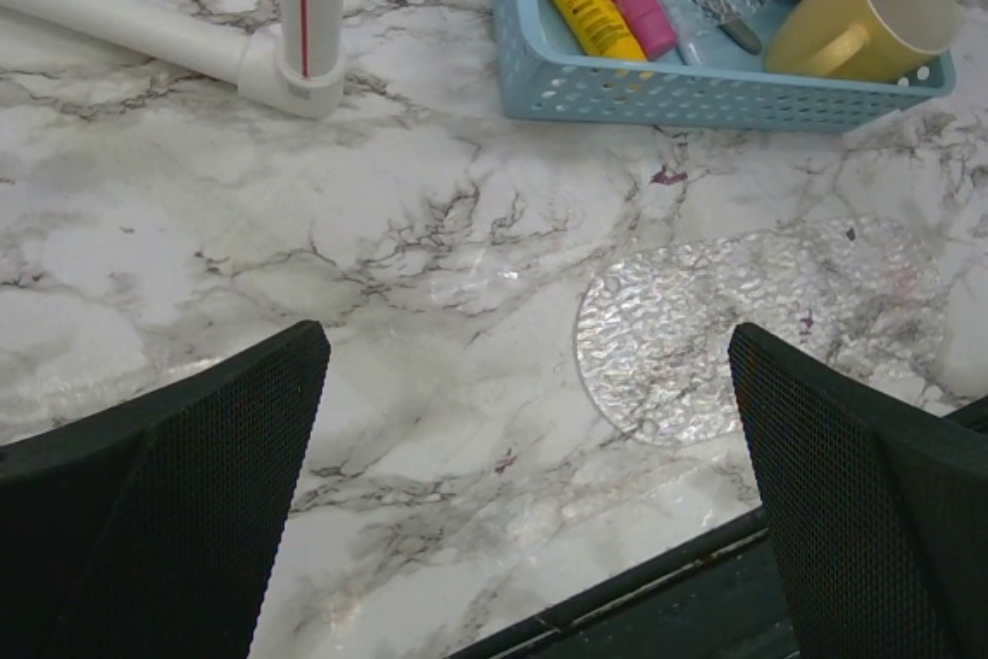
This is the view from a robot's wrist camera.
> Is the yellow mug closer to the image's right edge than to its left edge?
yes
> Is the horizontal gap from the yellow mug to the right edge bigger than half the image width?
no
